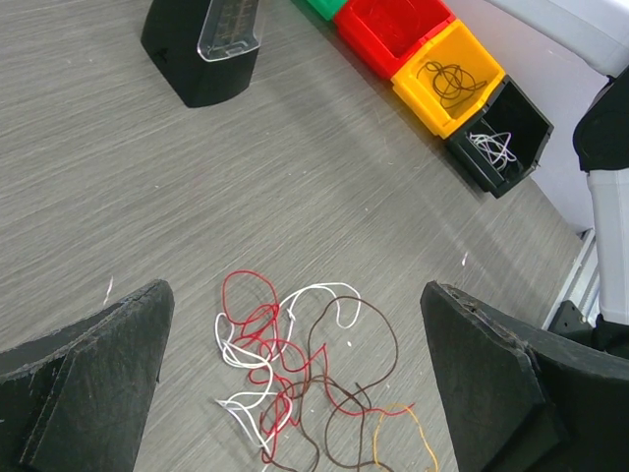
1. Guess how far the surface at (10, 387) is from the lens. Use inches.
2.5
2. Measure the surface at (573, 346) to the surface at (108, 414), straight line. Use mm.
104
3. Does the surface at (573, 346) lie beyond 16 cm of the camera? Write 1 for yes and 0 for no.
0
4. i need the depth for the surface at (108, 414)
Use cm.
9.7
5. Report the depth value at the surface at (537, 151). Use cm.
65.7
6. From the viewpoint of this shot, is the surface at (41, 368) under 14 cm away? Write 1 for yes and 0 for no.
1
